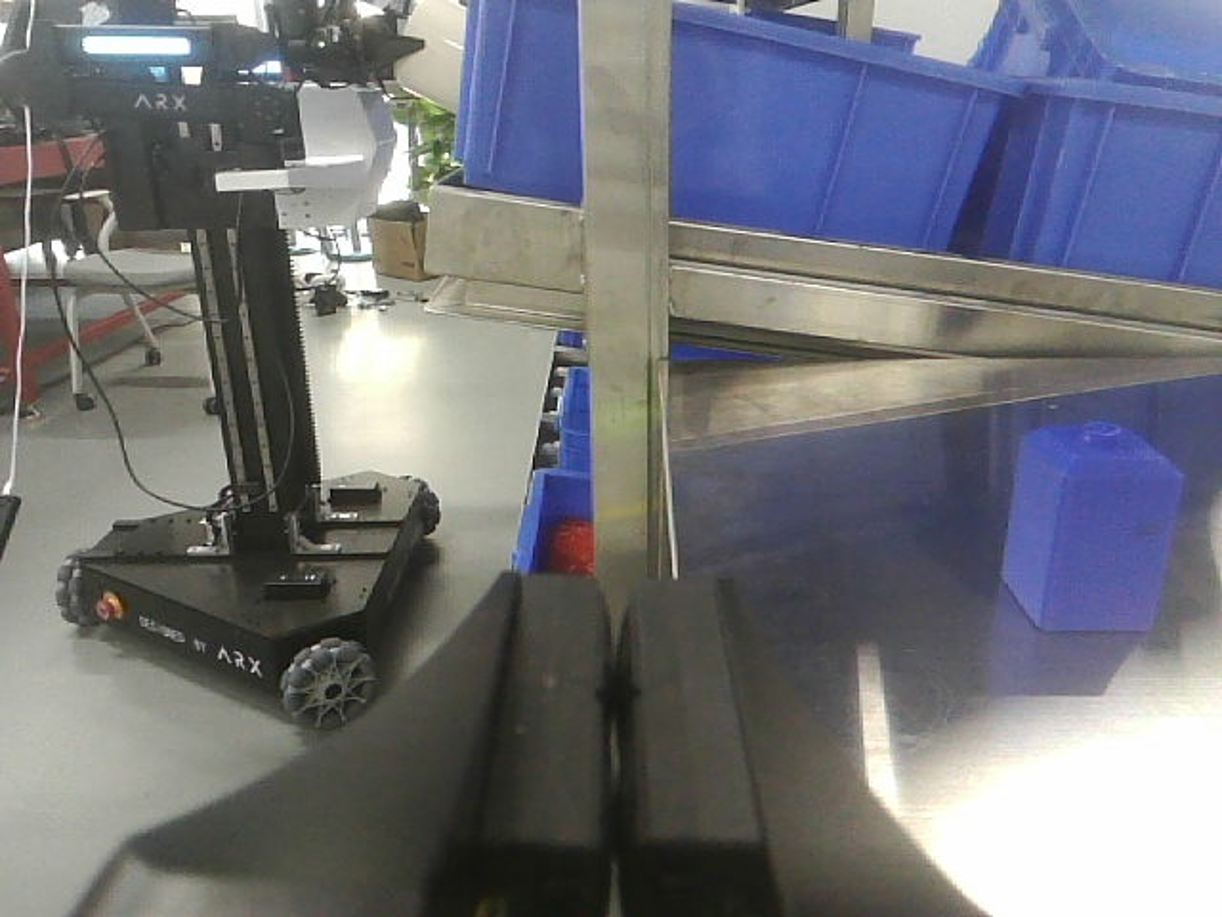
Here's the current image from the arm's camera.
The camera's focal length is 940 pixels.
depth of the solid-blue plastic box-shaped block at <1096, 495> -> It's about 35.2 cm away.
